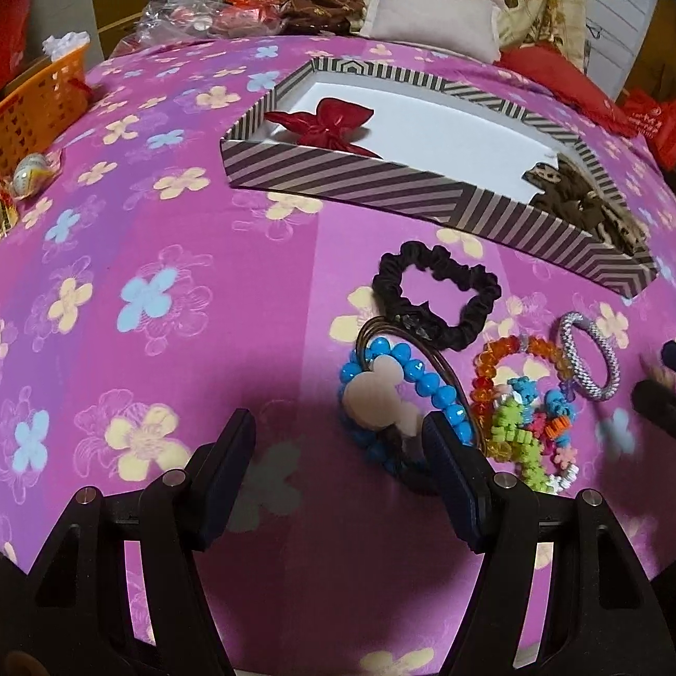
- What are the coordinates, in inches, of the red bow in a camera-centered frame with axes x right, y up, z backward?
= (-0.4, 5.7, -7.4)
- Can you work out the 3D position of the black scrunchie relative to the camera? Please use x right, y up, z backward and give the numbers in inches.
= (1.4, 0.3, -5.4)
